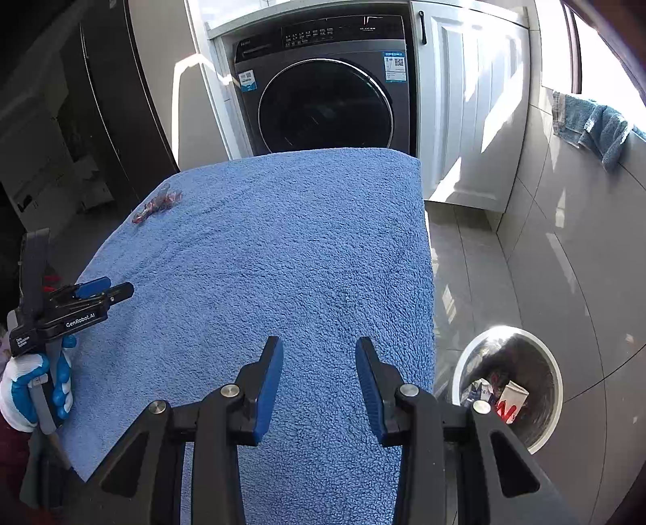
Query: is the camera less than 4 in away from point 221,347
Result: No.
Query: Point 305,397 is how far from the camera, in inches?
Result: 6.3 in.
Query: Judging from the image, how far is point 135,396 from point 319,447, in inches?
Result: 7.0 in.
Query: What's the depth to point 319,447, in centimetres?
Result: 13.5 cm.
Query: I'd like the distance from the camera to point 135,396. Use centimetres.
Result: 16.9 cm.
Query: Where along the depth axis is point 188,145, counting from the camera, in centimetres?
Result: 84.0 cm.
